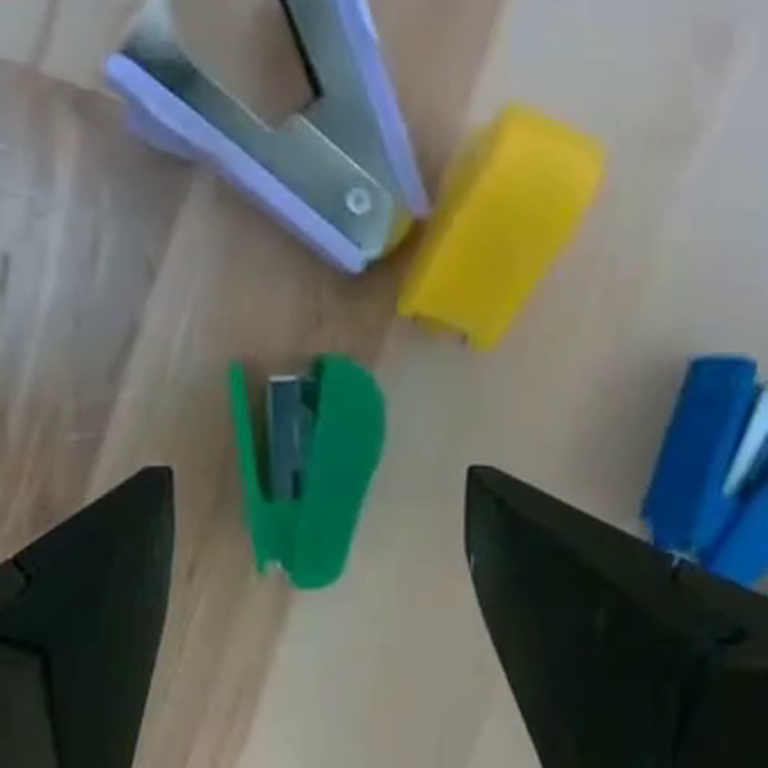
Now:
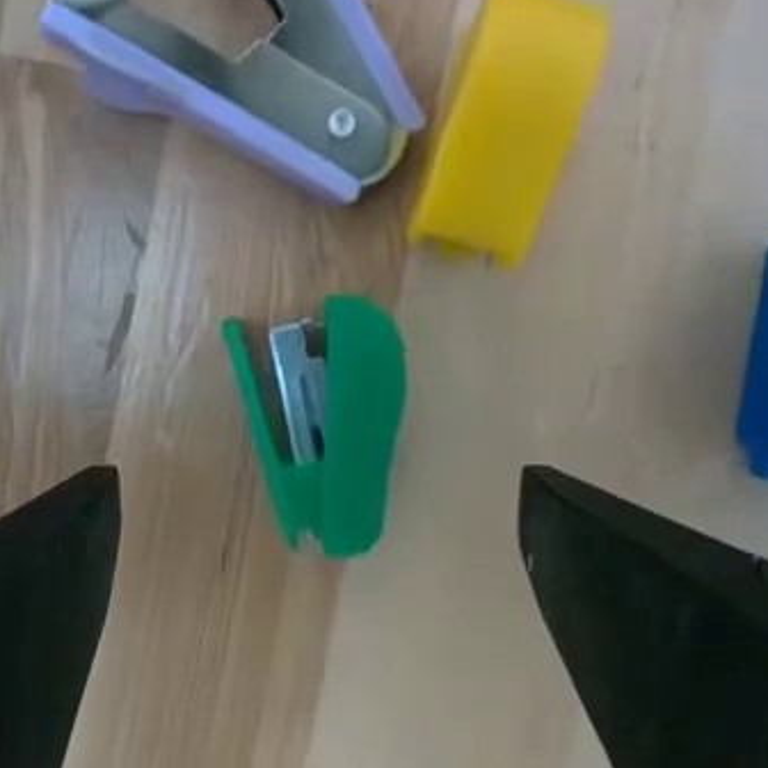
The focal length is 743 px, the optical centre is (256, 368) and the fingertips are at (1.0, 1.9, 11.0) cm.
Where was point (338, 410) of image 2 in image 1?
[321, 460]
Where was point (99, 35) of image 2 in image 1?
[154, 88]
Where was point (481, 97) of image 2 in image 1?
[486, 207]
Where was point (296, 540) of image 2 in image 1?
[263, 567]
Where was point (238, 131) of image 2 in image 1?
[264, 194]
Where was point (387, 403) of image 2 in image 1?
[364, 459]
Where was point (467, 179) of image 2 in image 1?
[462, 273]
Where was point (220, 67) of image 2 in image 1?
[257, 133]
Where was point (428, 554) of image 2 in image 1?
[374, 588]
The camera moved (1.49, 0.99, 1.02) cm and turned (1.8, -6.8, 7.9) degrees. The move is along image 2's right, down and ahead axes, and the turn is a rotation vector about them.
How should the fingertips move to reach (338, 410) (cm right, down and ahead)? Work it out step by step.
Match in image 1: (321, 460)
Lens distortion: small
Without the rotation = (321, 460) rotated by (-1.8, 6.8, -7.9) degrees = (425, 469)
Shift in x = 425 - 338 = 87 px
Pixels from centre = 425 - 256 = 169 px
Depth = (focal length · move right - pixels from centre · move ahead) / shift = (743 · 1.49 - 169 · 1.02) / 87 = (1107.07 - 172.38) / 87 = 934.69 / 87 = 10.7 cm
Right of the camera = (x - centre x) · depth / focal length = (338 - 256) · 10.7 / 743 = 1.2 cm
Down from the camera = (y - centre y) · depth / focal length = (410 - 368) · 10.7 / 743 = 0.6 cm
Offset = (right, down, depth) - fingertips = (1.2, 0.6, 10.7) - (1.0, 1.9, 11.0) = (0.2, -1.3, -0.3) cm
If I closed now, would that point be between the fingertips? maybe
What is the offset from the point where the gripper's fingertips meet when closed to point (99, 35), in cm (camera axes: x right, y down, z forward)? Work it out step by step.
Match in image 1: (154, 88)
Lens distortion: small
Without the rotation = (154, 88) rotated by (-1.8, 6.8, -7.9) degrees = (208, 128)
Shift in x = 208 - 99 = 109 px
Pixels from centre = 208 - 256 = -48 px
Depth = (focal length · move right - pixels from centre · move ahead) / shift = (743 · 1.49 - (-48) · 1.02) / 109 = (1107.07 - (-48.96)) / 109 = 1156.03 / 109 = 10.6 cm
Right of the camera = (x - centre x) · depth / focal length = (99 - 256) · 10.6 / 743 = -2.2 cm
Down from the camera = (y - centre y) · depth / focal length = (35 - 368) · 10.6 / 743 = -4.8 cm
Offset = (right, down, depth) - fingertips = (-2.2, -4.8, 10.6) - (1.0, 1.9, 11.0) = (-3.2, -6.7, -0.4) cm
If I closed now, would that point be between the fingertips? no
